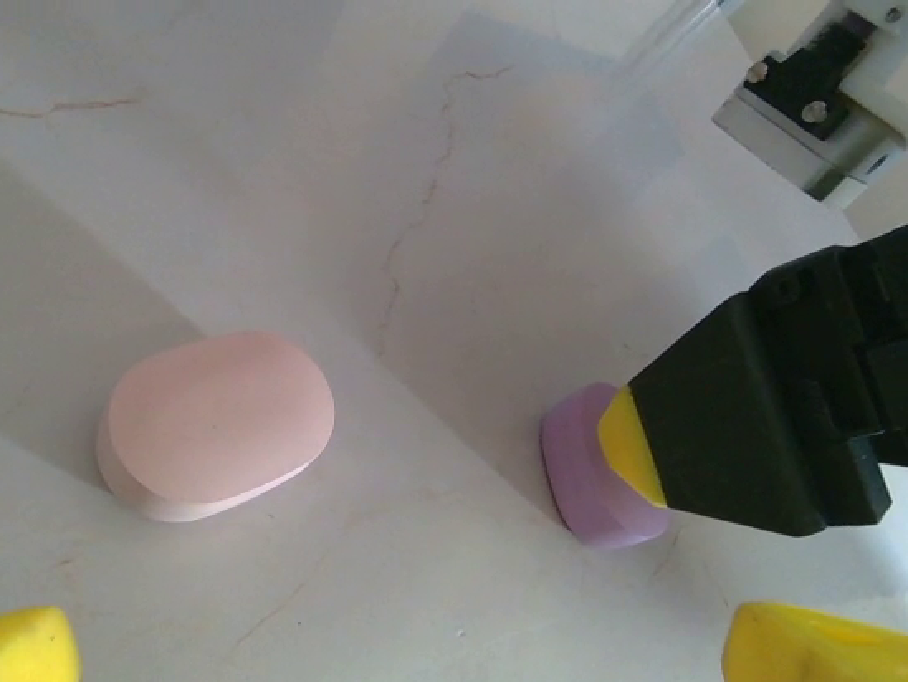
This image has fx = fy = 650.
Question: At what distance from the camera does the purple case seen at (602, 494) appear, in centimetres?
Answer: Depth: 22.0 cm.

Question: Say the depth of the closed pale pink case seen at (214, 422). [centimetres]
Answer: I'd estimate 15.3 cm.

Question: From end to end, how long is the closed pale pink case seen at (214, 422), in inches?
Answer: around 2.4 in

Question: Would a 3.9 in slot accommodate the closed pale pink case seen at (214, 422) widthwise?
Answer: Yes.

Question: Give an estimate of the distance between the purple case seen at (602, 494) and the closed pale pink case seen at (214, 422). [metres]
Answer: I get 0.135 m.

